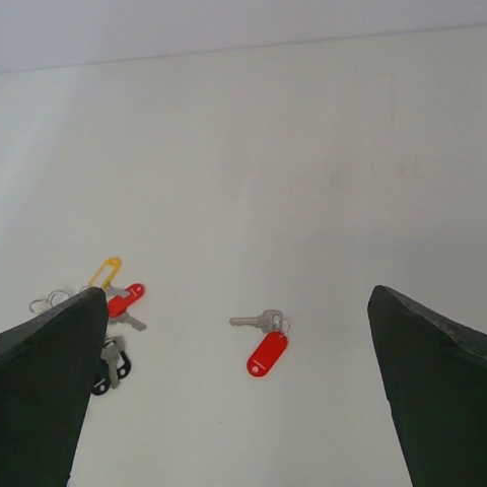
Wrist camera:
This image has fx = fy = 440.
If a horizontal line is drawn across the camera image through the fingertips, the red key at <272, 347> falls below it.
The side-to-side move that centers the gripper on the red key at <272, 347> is 3 cm right.
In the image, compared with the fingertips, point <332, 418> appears lower.
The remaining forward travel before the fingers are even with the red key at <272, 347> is 10 cm.
